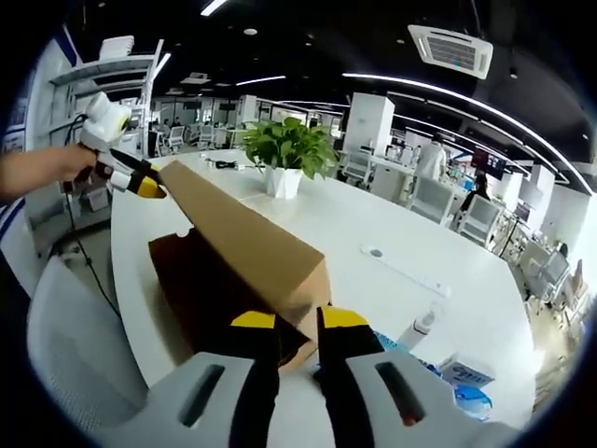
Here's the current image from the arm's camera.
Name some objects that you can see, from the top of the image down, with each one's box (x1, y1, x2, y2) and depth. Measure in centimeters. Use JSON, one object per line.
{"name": "green potted plant", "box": [244, 118, 338, 199], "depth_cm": 63.4}
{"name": "white office chair", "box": [197, 125, 215, 150], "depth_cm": 501.9}
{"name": "white office chair", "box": [168, 126, 185, 153], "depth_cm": 434.2}
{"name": "white office chair", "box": [341, 149, 373, 188], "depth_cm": 319.0}
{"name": "white office chair", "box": [407, 177, 454, 225], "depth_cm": 168.5}
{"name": "white bottle", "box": [396, 303, 441, 351], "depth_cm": 20.9}

